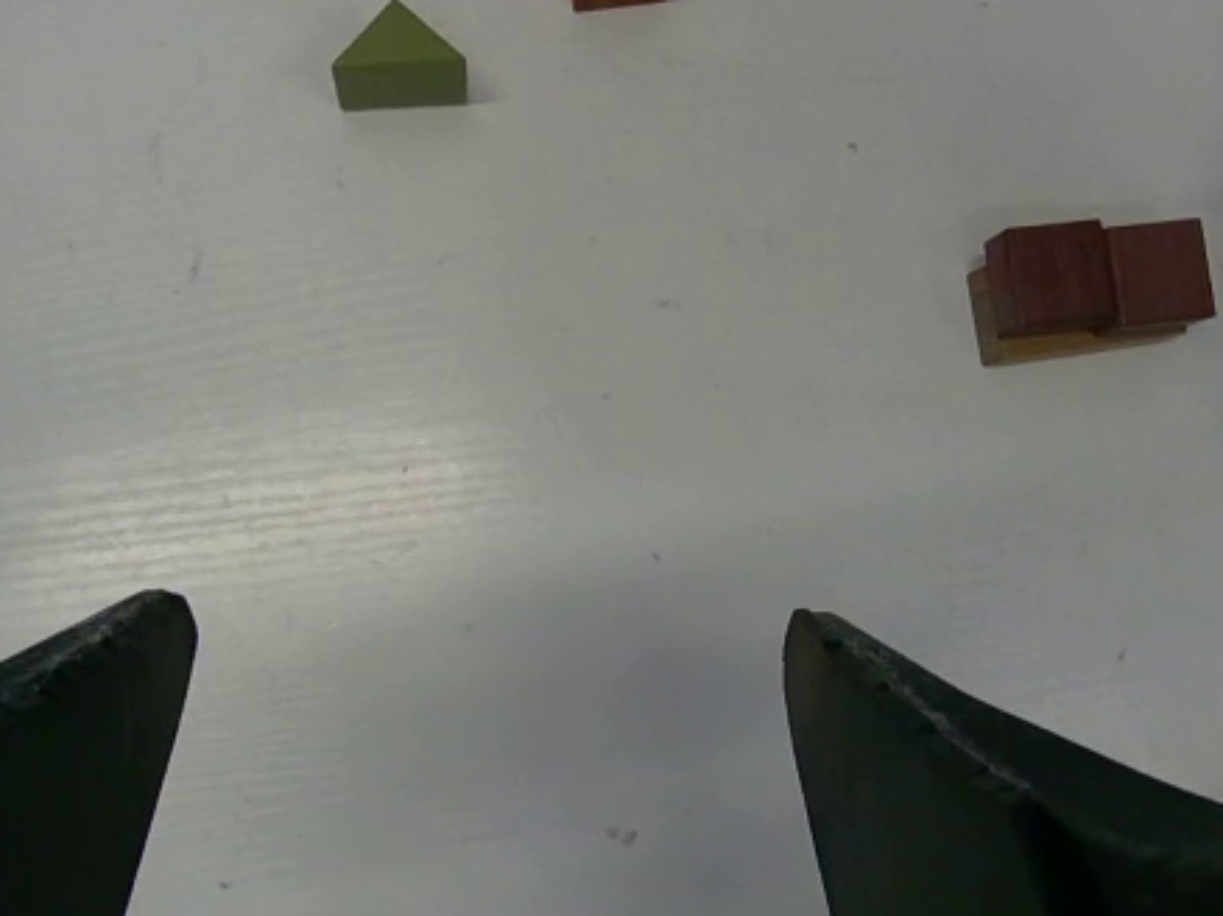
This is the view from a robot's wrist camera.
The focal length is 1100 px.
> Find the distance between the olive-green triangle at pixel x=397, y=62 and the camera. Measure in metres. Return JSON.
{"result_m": 0.308}
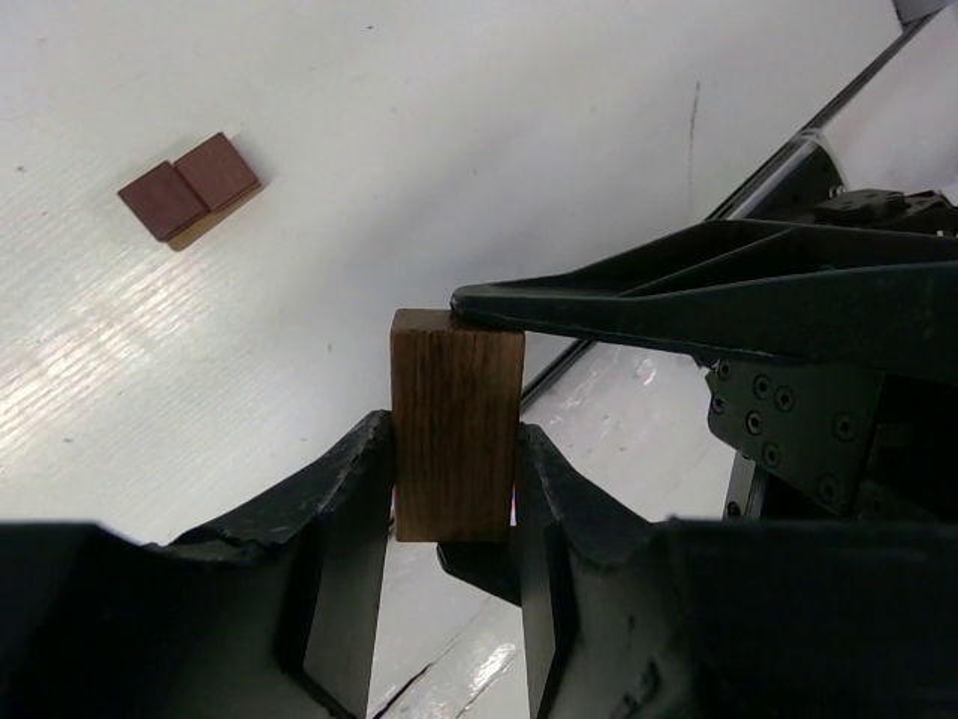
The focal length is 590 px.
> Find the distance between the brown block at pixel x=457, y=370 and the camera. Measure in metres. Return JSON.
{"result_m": 0.134}
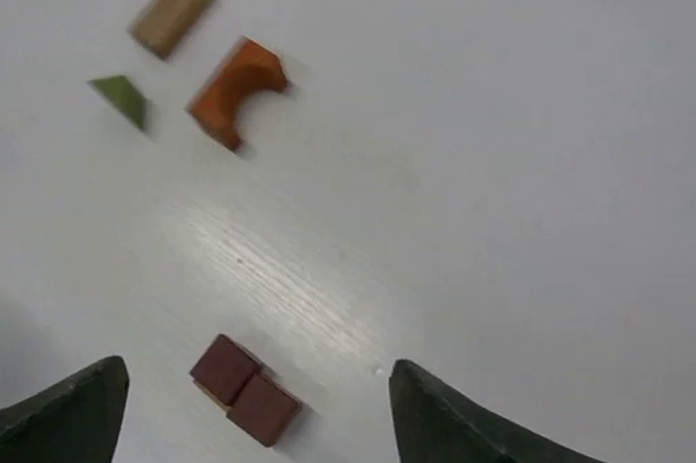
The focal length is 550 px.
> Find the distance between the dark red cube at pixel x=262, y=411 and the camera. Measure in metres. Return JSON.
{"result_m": 0.296}
